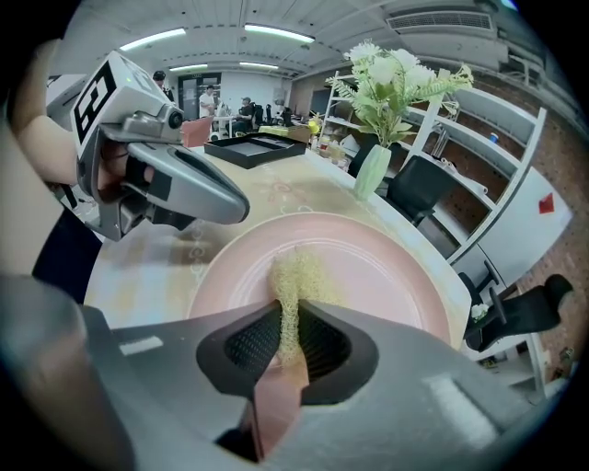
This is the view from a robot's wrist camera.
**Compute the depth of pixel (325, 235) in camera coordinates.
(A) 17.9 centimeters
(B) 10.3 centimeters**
A

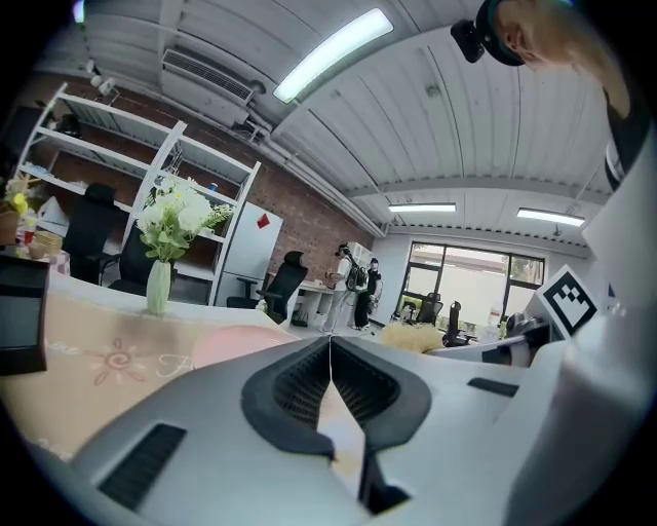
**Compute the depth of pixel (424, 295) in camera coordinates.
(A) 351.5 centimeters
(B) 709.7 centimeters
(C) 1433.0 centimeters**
A

